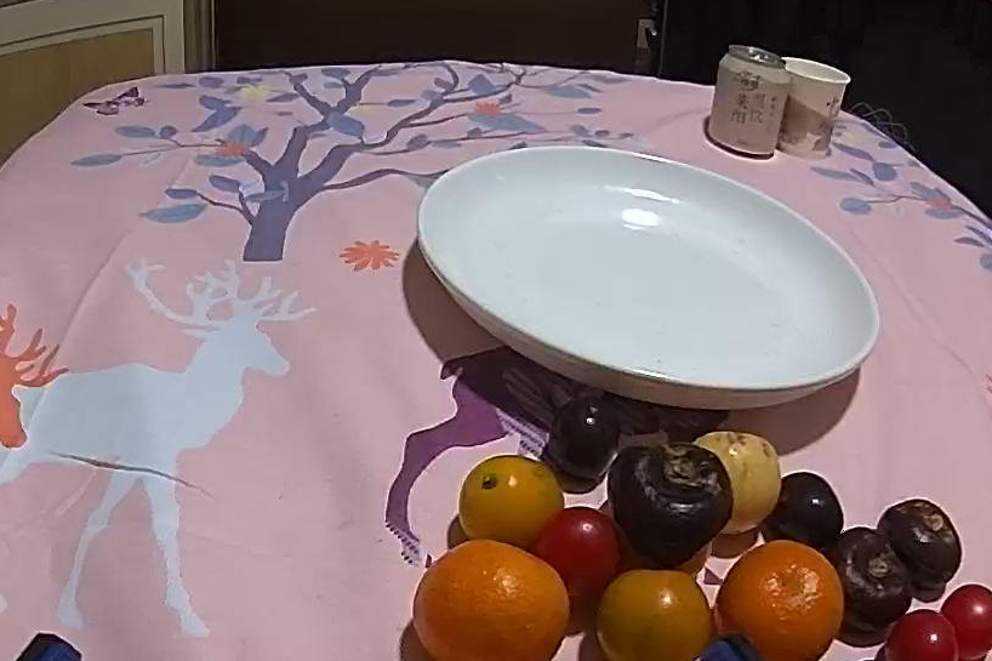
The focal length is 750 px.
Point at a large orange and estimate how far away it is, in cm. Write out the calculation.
Position in the image: (490, 608)
Endpoints: (420, 582), (559, 644)
Apparent size = √((559 - 420)² + (644 - 582)²) = 152 px
Actual size ≈ 4.6 cm
Depth = focal length × actual size / apparent size = 750 × 4.6 / 152 = 22.7 cm
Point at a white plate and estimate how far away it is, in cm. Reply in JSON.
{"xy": [651, 279], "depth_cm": 39.7}
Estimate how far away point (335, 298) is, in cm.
38.9
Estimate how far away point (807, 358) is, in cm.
34.1
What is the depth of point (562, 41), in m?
1.299
